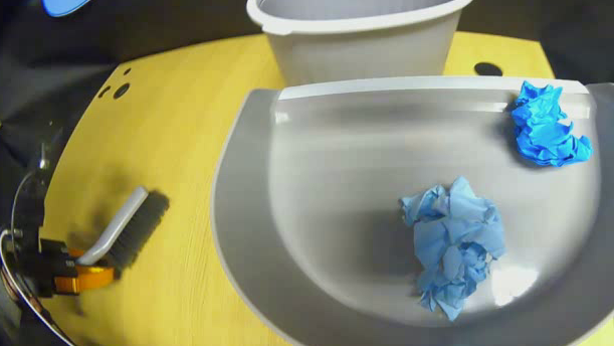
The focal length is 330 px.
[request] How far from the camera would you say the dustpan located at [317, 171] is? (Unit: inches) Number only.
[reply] 6.7
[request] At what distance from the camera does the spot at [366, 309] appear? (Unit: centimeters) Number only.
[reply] 13.5
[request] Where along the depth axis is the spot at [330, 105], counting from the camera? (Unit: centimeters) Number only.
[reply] 16.5
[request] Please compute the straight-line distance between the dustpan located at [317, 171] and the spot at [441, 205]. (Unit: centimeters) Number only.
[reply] 6.7
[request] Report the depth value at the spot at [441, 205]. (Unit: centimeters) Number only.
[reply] 13.7
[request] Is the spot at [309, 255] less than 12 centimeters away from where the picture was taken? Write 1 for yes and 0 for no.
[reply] 0
